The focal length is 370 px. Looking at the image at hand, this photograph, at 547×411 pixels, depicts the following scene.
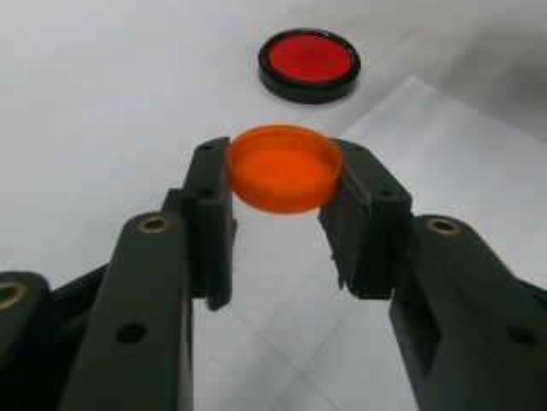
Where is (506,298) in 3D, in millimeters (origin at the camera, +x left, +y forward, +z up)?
(-38, 63, -15)

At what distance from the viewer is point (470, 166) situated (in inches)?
8.64

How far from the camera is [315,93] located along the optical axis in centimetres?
23.5

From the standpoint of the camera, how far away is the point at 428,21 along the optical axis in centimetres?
31.1

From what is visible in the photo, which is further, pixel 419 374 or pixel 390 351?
pixel 390 351

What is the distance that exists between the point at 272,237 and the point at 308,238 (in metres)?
0.018

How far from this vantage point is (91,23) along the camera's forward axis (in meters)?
0.286

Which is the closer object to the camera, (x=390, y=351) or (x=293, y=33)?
(x=390, y=351)

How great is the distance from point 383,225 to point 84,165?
178 mm

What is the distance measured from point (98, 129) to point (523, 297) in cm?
22.4

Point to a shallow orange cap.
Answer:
(284,168)

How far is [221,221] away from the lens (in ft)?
0.275

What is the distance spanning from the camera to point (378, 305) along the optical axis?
0.550 ft

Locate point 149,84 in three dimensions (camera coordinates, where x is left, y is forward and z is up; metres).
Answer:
(0.084, 0.247, 0.082)

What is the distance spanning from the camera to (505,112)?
24.9 cm

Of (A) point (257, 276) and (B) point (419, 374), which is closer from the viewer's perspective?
(B) point (419, 374)

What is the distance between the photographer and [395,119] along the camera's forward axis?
0.785 ft

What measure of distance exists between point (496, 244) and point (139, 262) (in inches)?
7.21
